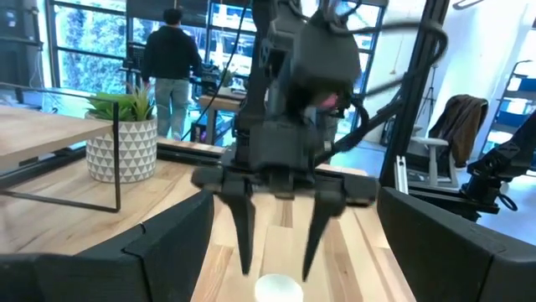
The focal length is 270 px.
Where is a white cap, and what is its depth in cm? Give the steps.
Pixel: (278, 288)
Endpoints: (255, 288), (301, 288)
Size in pixels = 301 - 255 = 46 px
True size ≈ 4.4 cm
Depth = focal length · true size / size in pixels = 270 · 4.4 / 46 = 25.8 cm
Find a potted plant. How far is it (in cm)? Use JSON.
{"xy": [138, 135], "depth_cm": 52.2}
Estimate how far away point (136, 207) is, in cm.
46.1
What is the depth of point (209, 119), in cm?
197.4
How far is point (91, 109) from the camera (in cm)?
51.4
